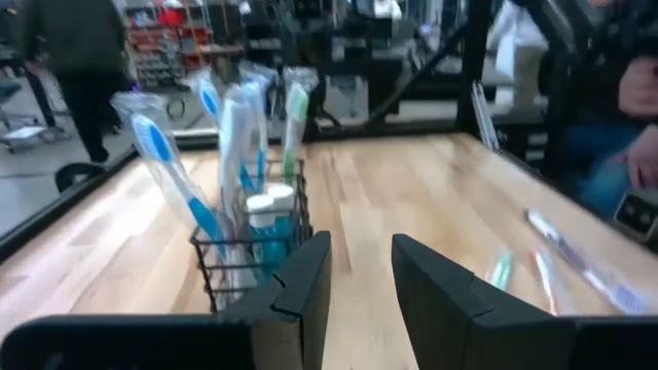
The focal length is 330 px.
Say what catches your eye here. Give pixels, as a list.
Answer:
- person (636, 93)

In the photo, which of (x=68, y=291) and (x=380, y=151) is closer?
(x=68, y=291)

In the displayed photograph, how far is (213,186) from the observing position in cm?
56.4

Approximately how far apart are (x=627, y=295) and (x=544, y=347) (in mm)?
370

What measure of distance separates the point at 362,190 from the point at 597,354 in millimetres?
485

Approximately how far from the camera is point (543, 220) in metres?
0.414

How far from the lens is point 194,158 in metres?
0.690

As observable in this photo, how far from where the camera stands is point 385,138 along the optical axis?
733 millimetres

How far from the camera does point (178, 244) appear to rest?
42.1 centimetres

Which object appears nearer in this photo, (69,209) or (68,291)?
(68,291)

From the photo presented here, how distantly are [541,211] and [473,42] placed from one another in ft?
1.265

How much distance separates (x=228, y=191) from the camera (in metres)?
0.236

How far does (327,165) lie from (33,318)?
44.3 cm

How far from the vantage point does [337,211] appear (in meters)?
0.471

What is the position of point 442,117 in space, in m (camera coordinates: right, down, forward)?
(0.257, -0.164, 0.772)

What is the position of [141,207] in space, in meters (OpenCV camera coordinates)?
(-0.296, 0.029, 0.513)

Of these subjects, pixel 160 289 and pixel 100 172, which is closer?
pixel 160 289

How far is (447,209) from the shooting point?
1.493ft
